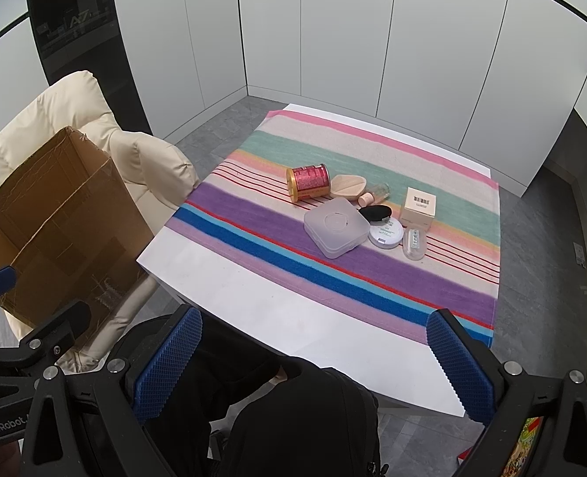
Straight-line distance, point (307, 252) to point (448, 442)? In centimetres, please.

78 cm.

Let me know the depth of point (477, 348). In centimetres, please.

7 cm.

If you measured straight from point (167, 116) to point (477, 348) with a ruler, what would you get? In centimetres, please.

152 cm.

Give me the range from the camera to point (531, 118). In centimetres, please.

75 cm.

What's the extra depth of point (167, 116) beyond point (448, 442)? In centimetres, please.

66 cm.

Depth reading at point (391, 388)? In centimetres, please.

28 cm.

